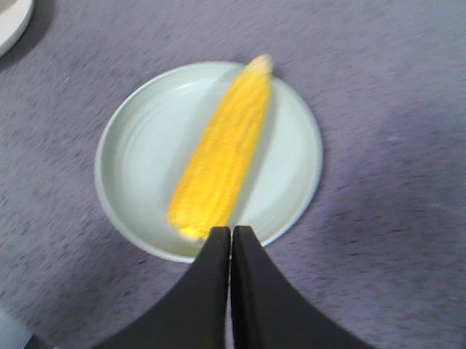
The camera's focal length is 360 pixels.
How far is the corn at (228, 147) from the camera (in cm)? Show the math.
Real span ≈ 4.5 cm
Endpoints: (202, 135), (251, 158)
Span in pixels = √((251 - 202)² + (158 - 135)²) = 54 px
Distance from the camera = focal length · real span / span in pixels = 360 · 4.5 / 54 = 30.0 cm
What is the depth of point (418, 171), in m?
0.34
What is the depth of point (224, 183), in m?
0.28
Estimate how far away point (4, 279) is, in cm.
29.6
